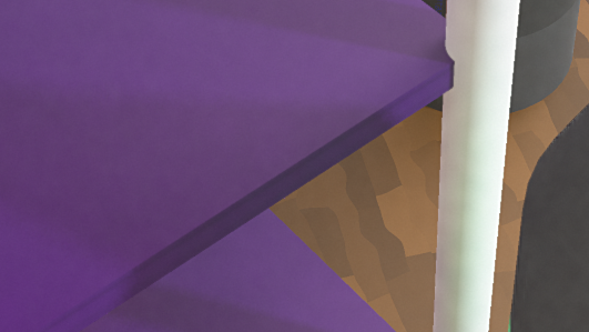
- Is the point at column 458, row 254 or is the point at column 233, row 242 the farther one from the camera?
= point at column 233, row 242
- Is the point at column 229, row 225 or is the point at column 549, row 52 the farther one from the camera?
= point at column 549, row 52
- In the actual world, the point at column 233, row 242 is how far from the point at column 549, row 52? Answer in cm.
= 13.7
- what is distance of the point at column 122, row 220 to the camera
Answer in cm.
= 30.3
- How far do you reckon the point at column 10, row 96 is from the point at column 313, row 118? Answer in cm.
= 7.2
- In this picture, how far from the camera is the point at column 313, row 118? Answer in cm.
= 31.9
- Estimate depth: the point at column 10, row 96. Answer in cm.
= 32.9
- In three-dimensional space, how far apart are the point at column 122, row 220 and the point at column 229, row 225? Answer in cm.
= 2.4
